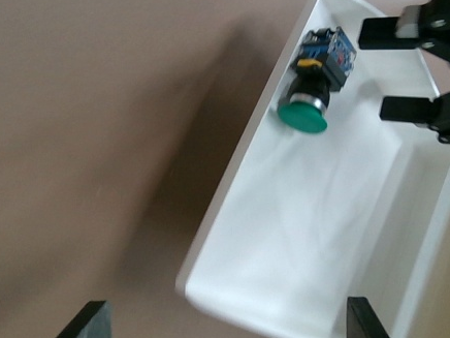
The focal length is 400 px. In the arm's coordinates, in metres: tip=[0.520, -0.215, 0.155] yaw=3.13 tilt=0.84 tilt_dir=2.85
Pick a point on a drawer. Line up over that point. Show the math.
Drawer: at (335, 245)
Spot straight below the gripper: (66, 205)
Offset right in the image ≈ 0.213 m
Offset up in the image ≈ -0.093 m
Image right, in the arm's axes = (cos(yaw), sin(yaw)) = (cos(3.13), sin(3.13)) = (-1.000, 0.012)
Image up, in the arm's axes = (-sin(yaw), cos(yaw)) = (-0.012, -1.000)
Move = offset right · image right + offset up · image up = 0.213 · (-1.000, 0.012) + (-0.093) · (-0.012, -1.000) = (-0.212, 0.096) m
Target = tip + move = (0.520, -0.215) + (-0.212, 0.096) = (0.308, -0.119) m
Distance to move = √((-0.212)² + 0.096²) = 0.233 m
Already lined up (within 0.02 m)? 0.233 ≥ 0.02, so no
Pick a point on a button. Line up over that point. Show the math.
Button: at (308, 110)
Spot straight below the gripper: (66, 205)
Offset right in the image ≈ 0.141 m
Offset up in the image ≈ 0.054 m
Image right, in the arm's axes = (cos(yaw), sin(yaw)) = (cos(3.13), sin(3.13)) = (-1.000, 0.012)
Image up, in the arm's axes = (-sin(yaw), cos(yaw)) = (-0.012, -1.000)
Move = offset right · image right + offset up · image up = 0.141 · (-1.000, 0.012) + 0.054 · (-0.012, -1.000) = (-0.142, -0.052) m
Target = tip + move = (0.520, -0.215) + (-0.142, -0.052) = (0.378, -0.267) m
Distance to move = √((-0.142)² + (-0.052)²) = 0.151 m
Already lined up (within 0.02 m)? 0.151 ≥ 0.02, so no
